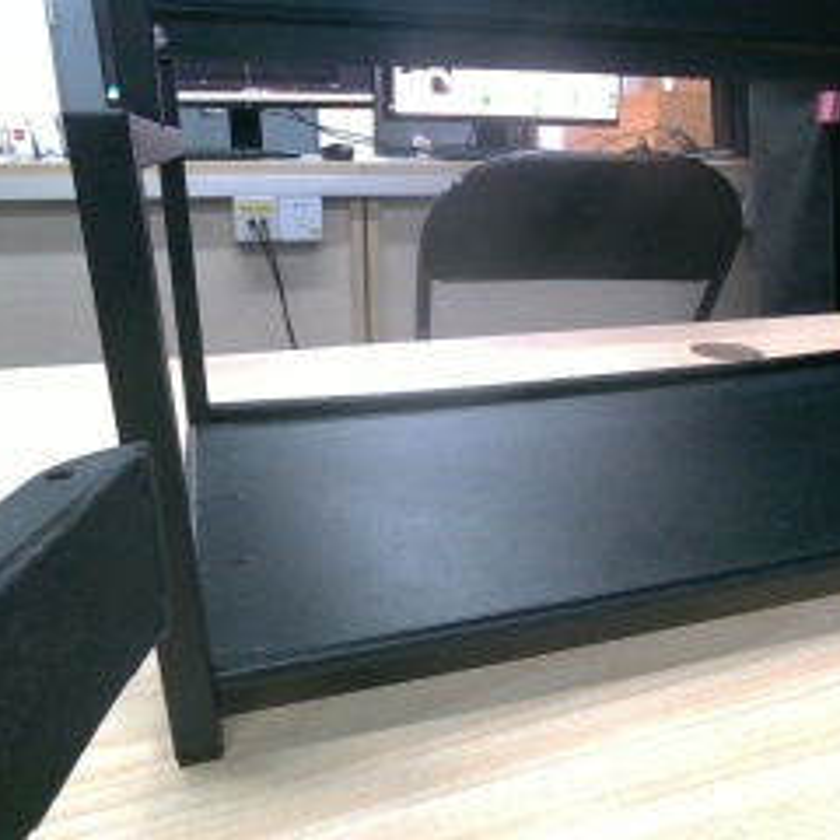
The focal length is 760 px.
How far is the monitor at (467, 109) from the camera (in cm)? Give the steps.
Physical size ≈ 58.7 cm
Opposite edges: (381, 105), (616, 116)
Size in the image = √((616 − 381)² + (116 − 105)²) = 235 px
Distance from the camera = focal length × physical size / size in the image = 760 × 58.7 / 235 = 189.8 cm
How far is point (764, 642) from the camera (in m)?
0.24
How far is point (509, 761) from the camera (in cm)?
19.3
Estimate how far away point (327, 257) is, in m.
1.56
